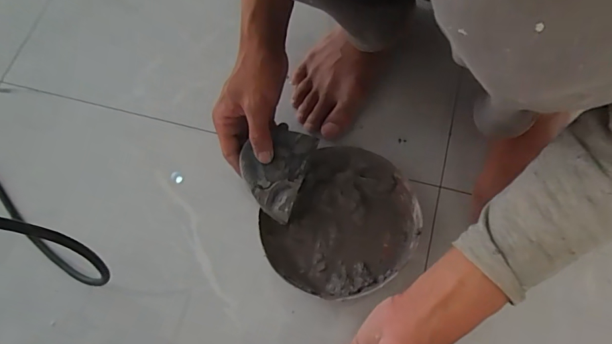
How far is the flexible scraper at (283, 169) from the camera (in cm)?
45.0
